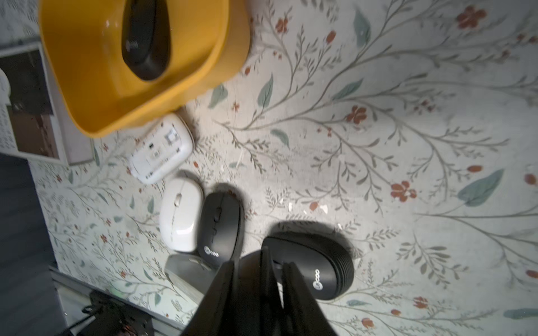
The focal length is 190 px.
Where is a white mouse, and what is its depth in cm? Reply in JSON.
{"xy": [183, 197], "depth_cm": 24.7}
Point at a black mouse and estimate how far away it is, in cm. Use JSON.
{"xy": [146, 25], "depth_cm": 20.7}
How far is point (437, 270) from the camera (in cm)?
17.2
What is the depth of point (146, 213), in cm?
31.7
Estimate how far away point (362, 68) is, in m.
0.165
